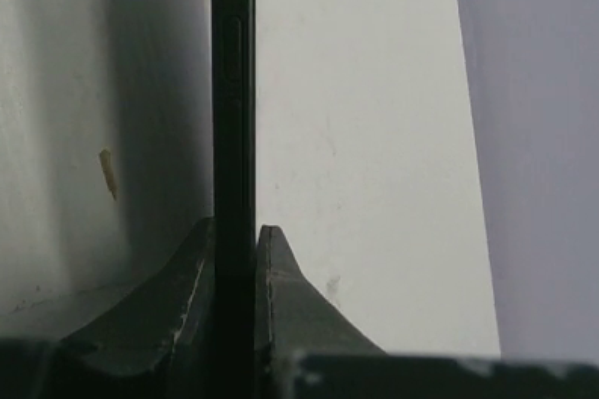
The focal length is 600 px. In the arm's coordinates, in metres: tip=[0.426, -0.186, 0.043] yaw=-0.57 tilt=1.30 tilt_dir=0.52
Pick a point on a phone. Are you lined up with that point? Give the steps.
Phone: at (232, 23)
Spot straight below the gripper: (159, 234)
Gap right in the image ≈ -0.045 m (measured parallel to the ground, though from here the point appears right of the landing spot)
Gap up in the image ≈ 0.034 m
Image right, in the arm's axes = (cos(yaw), sin(yaw)) = (cos(-0.57), sin(-0.57)) = (0.842, -0.540)
Image up, in the arm's axes = (-sin(yaw), cos(yaw)) = (0.540, 0.842)
Move = gap right * image right + gap up * image up = -0.045 * (0.842, -0.540) + 0.034 * (0.540, 0.842) = (-0.020, 0.053) m
New position = tip + move = (0.426, -0.186) + (-0.020, 0.053) = (0.406, -0.133) m
Distance to move = sqrt((-0.020)^2 + 0.053^2) = 0.057 m
Lined up (within 0.02 m)? 0.057 >= 0.02, so no
